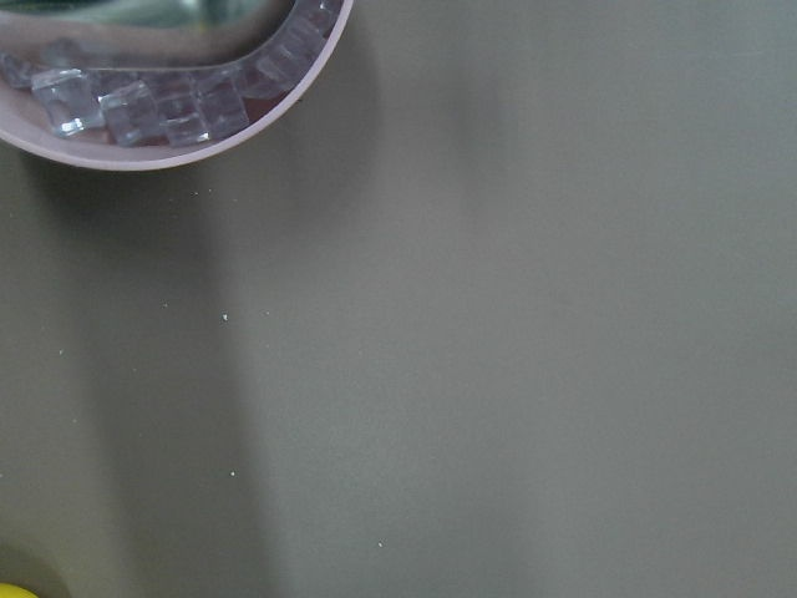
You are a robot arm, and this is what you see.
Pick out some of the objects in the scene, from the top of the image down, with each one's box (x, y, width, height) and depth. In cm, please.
1. shiny metal object: [0, 0, 295, 70]; 24.6 cm
2. pink bowl: [0, 0, 354, 171]; 25.7 cm
3. clear plastic cube: [289, 14, 37, 43]; 25.8 cm
4. clear plastic cube: [257, 46, 51, 46]; 26.5 cm
5. clear plastic cube: [0, 52, 41, 38]; 26.8 cm
6. clear plastic cube: [237, 52, 48, 48]; 27.6 cm
7. clear plastic cube: [196, 67, 53, 73]; 28.3 cm
8. clear plastic cube: [31, 69, 74, 68]; 26.5 cm
9. clear plastic cube: [87, 70, 52, 28]; 26.7 cm
10. clear plastic cube: [143, 71, 66, 76]; 28.3 cm
11. clear plastic cube: [100, 81, 64, 66]; 27.8 cm

